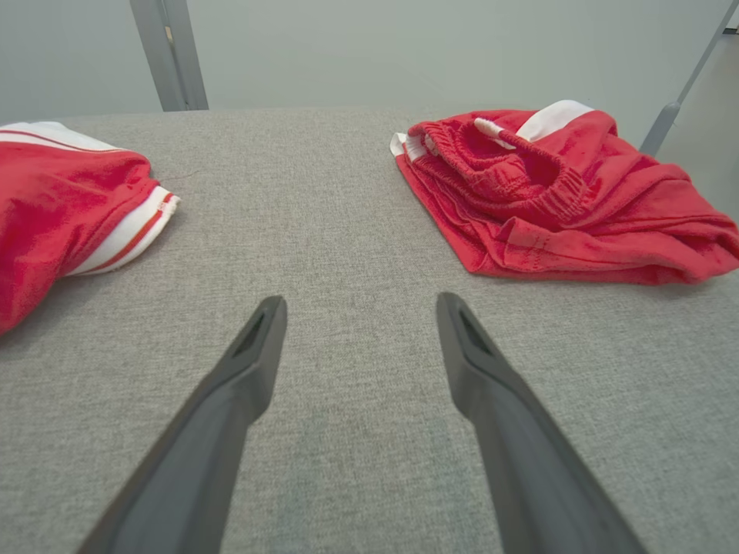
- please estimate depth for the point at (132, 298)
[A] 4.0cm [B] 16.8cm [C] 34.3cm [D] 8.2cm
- B
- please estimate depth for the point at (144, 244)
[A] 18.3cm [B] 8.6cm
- A
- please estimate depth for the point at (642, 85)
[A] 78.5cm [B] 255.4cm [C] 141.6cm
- A
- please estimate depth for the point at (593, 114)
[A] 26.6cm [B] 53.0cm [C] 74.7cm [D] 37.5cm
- A
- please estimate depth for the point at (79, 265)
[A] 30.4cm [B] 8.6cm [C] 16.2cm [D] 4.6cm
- C
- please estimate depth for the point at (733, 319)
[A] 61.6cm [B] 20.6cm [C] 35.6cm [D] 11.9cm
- B
